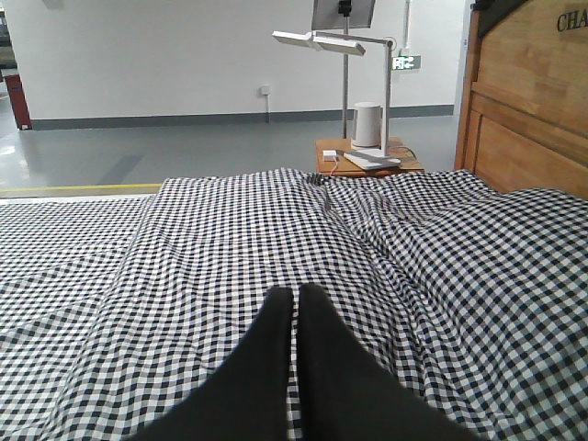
In camera coordinates, the surface at (139, 252) has a depth of 993 millimeters.
The surface at (536, 59) and the surface at (161, 352) sit about 1064 millimeters from each other.
Given the surface at (536, 59) and the surface at (422, 264), the farther one from the lens is the surface at (536, 59).
The surface at (148, 366) appears at a camera distance of 644 millimeters.
When the surface at (487, 109) and the surface at (161, 352) are compared by camera distance, the farther is the surface at (487, 109).
The distance from the camera to the surface at (71, 169) is 3527 millimeters.
